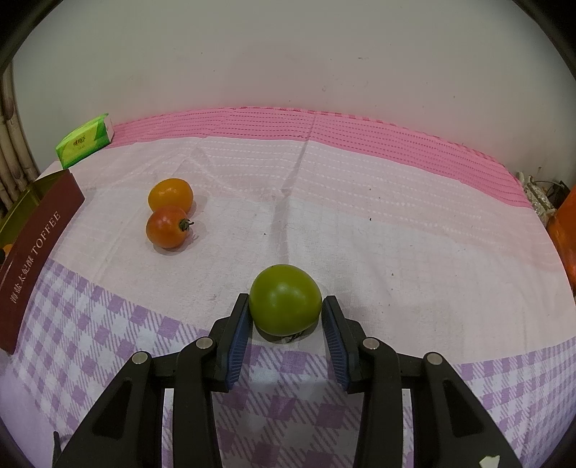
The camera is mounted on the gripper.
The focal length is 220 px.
> A box must be placed so both the orange tomato @ (175,192) and the green tomato @ (284,296) are to its left in the image. Which one should it sit just beside, the green tomato @ (284,296) or the orange tomato @ (175,192)?
the green tomato
> Seen from the camera, is the motion right or left when the hand shifts sideways from where the orange tomato @ (175,192) is to where the green tomato @ (284,296) is?
right
